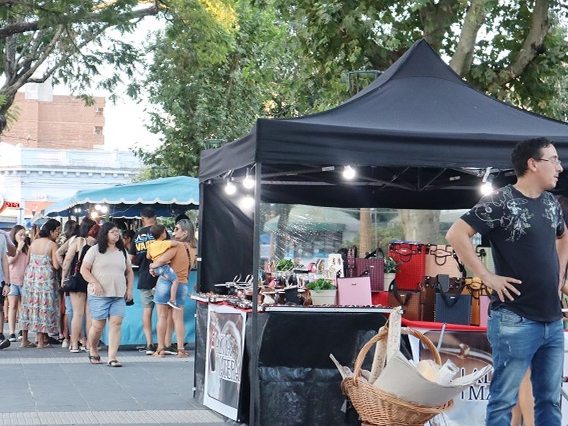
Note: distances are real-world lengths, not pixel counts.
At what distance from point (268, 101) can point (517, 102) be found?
1760 cm

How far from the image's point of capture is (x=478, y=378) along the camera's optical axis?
676 cm

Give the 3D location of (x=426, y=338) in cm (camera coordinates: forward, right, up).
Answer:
(735, 93, -82)

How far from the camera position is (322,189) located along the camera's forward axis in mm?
11822

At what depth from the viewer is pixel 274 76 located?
3198 cm

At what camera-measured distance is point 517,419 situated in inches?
321

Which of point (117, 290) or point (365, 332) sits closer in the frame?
point (365, 332)

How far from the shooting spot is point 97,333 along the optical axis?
1309 cm

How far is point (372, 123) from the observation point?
27.1 feet

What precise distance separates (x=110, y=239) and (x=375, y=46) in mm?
8324

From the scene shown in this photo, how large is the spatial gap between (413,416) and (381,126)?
241 centimetres

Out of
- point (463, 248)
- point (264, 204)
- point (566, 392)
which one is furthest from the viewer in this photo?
point (264, 204)

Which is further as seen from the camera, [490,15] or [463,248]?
[490,15]

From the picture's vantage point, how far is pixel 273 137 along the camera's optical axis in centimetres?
777

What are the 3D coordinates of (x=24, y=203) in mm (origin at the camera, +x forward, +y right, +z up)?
(69554, -16350, 613)

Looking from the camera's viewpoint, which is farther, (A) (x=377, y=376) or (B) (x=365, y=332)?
(B) (x=365, y=332)

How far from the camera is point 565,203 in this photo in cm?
860

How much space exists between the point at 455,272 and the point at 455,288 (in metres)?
0.44

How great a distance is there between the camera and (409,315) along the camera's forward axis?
31.1ft

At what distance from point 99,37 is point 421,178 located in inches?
690

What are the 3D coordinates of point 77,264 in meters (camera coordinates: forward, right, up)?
(14.01, -2.62, -0.66)

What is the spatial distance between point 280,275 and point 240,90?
26.6 meters

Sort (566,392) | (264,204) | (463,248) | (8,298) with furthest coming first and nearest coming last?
(8,298)
(264,204)
(566,392)
(463,248)
